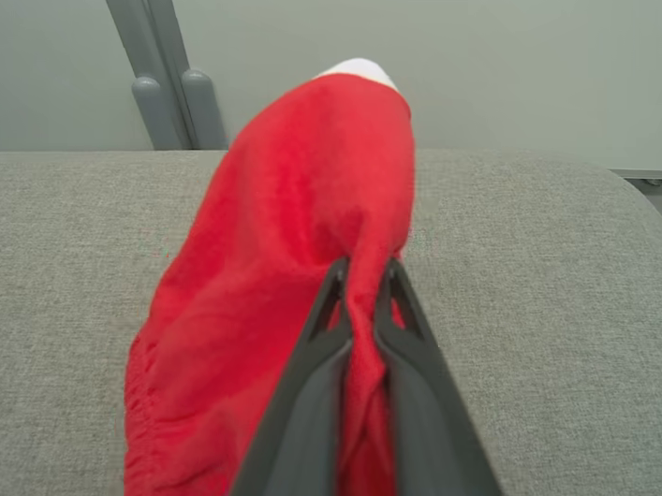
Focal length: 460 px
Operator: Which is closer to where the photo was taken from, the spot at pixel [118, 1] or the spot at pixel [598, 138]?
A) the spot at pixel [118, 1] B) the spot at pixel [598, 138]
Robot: A
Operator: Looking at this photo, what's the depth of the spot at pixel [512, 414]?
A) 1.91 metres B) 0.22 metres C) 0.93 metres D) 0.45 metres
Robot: B
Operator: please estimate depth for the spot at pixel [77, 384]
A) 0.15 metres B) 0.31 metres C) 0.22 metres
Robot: C
